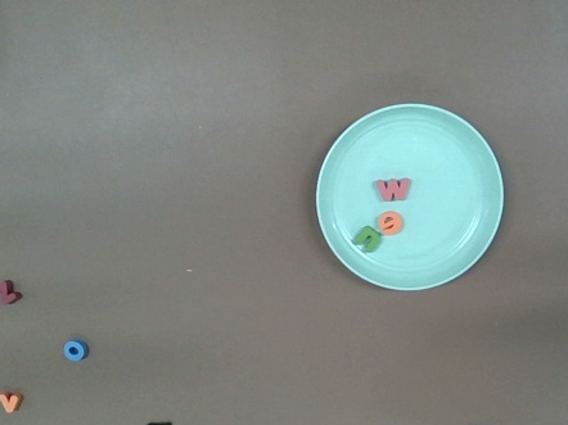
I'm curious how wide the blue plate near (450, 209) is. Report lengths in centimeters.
I'd put it at 19.8 cm.
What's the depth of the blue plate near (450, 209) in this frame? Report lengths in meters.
Estimated at 0.550 m.
